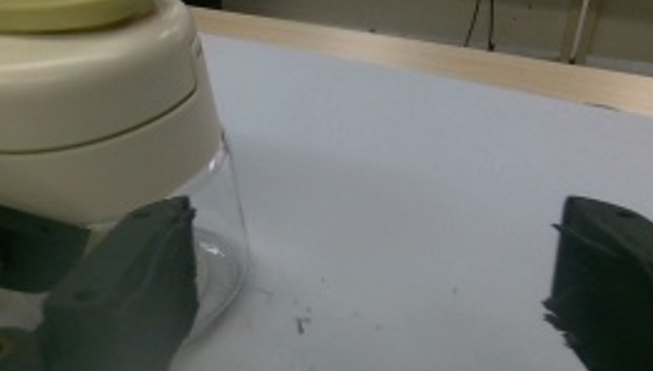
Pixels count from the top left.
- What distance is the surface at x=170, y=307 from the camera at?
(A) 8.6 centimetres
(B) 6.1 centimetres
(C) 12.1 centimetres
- (A)
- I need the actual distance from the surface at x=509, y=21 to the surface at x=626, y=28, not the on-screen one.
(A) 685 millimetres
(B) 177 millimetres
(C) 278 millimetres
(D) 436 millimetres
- (C)
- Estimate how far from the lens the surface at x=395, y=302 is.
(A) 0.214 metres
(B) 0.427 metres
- (A)
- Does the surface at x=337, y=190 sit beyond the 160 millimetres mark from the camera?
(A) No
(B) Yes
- (B)
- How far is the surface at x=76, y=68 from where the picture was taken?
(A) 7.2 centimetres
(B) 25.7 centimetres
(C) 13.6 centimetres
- (C)
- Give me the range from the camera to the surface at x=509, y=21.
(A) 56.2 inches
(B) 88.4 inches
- (A)
